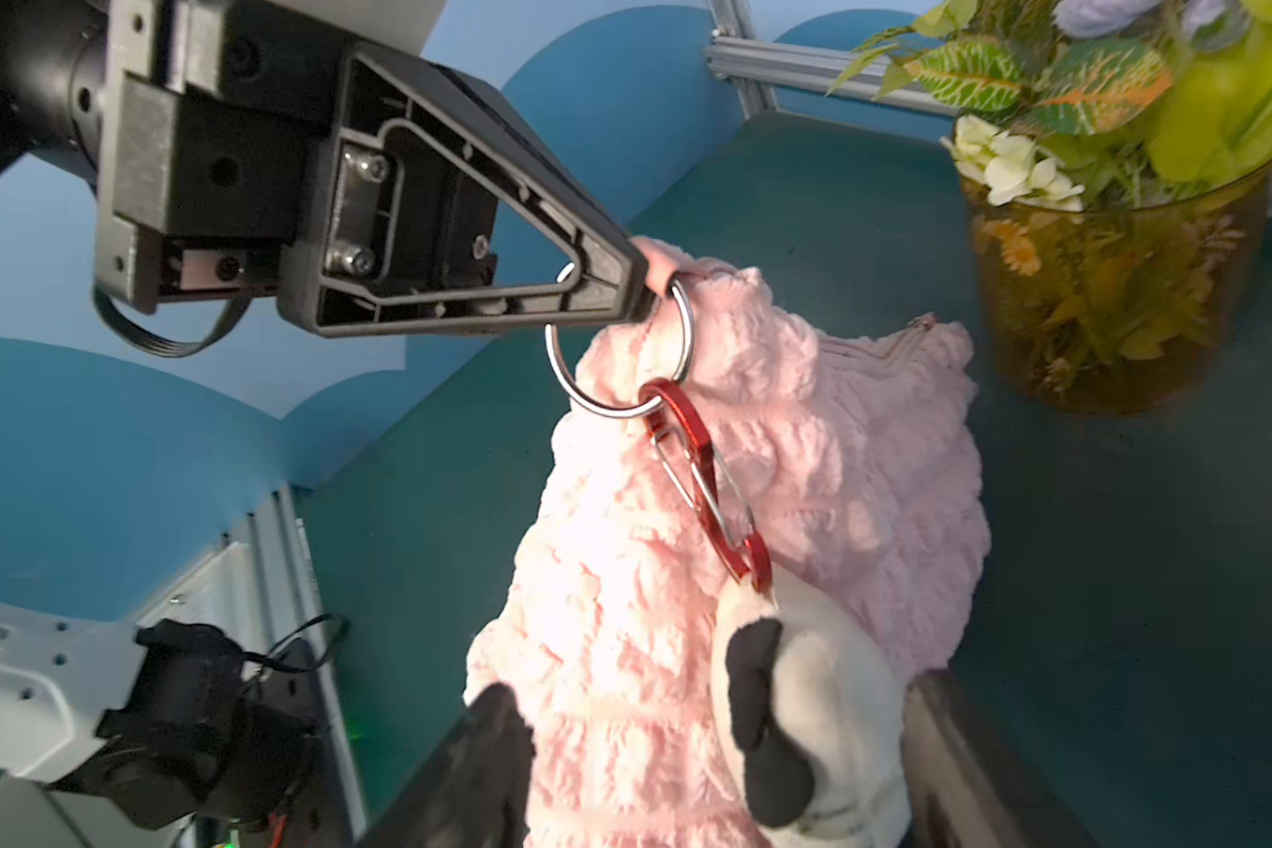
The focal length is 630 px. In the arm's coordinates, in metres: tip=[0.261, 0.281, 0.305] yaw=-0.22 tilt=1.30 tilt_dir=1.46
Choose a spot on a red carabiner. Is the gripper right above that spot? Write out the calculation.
Red carabiner: at (707, 485)
Spot straight below the gripper: below the image
Gap right in the image ~ -0.007 m
Gap up in the image ~ 0.058 m
Image right, in the arm's axes = (cos(yaw), sin(yaw)) = (cos(-0.22), sin(-0.22)) = (0.976, -0.218)
Image up, in the arm's axes = (-sin(yaw), cos(yaw)) = (0.218, 0.976)
Move = gap right * image right + gap up * image up = -0.007 * (0.976, -0.218) + 0.058 * (0.218, 0.976) = (0.006, 0.058) m
Target = tip + move = (0.261, 0.281) + (0.006, 0.058) = (0.267, 0.339) m
Distance to move = sqrt(0.006**2 + 0.058**2) = 0.058 m
Lined up (within 0.02 m)? 0.058 >= 0.02, so no
